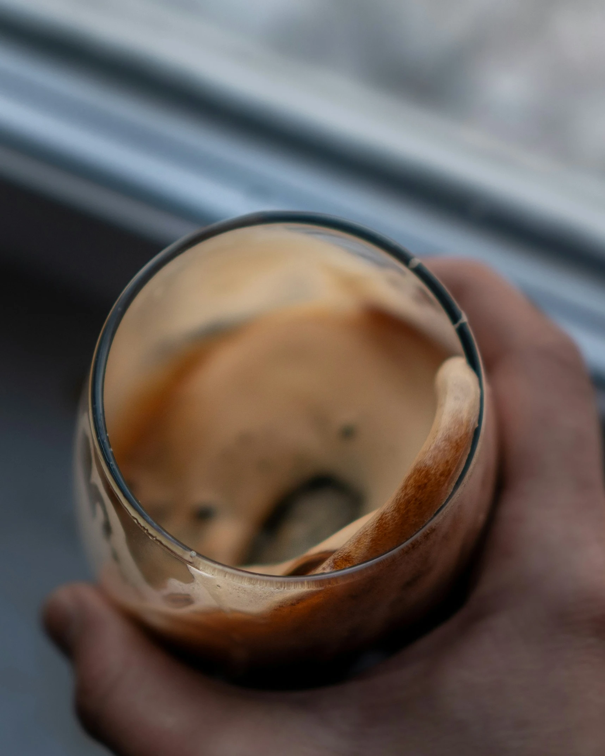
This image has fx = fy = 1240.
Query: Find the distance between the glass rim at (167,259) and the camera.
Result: around 24.0 cm
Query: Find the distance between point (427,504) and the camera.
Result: around 22.0 cm
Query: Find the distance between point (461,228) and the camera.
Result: around 33.0 cm
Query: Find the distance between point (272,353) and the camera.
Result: around 28.2 cm
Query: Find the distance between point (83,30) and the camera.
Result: around 31.9 cm
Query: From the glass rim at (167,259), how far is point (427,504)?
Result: around 6.9 cm
